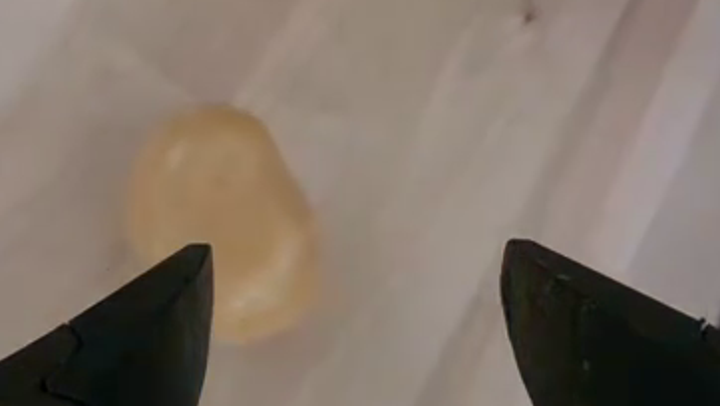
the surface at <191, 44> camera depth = 0.168 meters
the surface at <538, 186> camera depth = 0.216 meters
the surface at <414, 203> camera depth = 0.197 meters
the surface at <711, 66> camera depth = 0.248 meters
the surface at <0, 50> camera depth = 0.148 meters
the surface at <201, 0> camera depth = 0.168 meters
